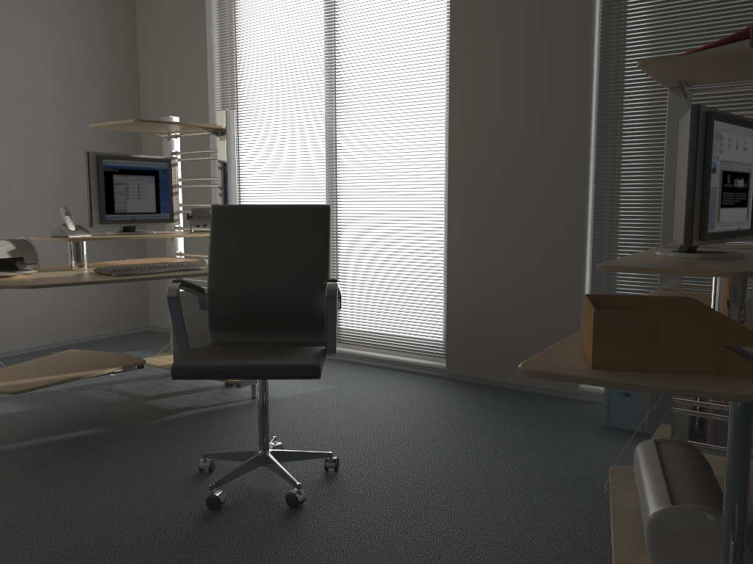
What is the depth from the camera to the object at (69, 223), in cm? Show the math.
Edge pixels: (50, 234), (91, 234)
True span across the line of sight ≈ 19.8 cm
Span in the image = 91 - 50 = 41 px
Focal length ≈ 650 px
Depth = focal length · true span / span in the image = 650 · 19.8 / 41 = 313.9 cm
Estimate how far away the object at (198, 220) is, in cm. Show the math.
Edge pixels: (198, 206), (198, 231)
True span across the line of sight ≈ 13.8 cm
Span in the image = 231 - 206 = 25 px
Depth = focal length · true span / span in the image = 650 · 13.8 / 25 = 358.8 cm
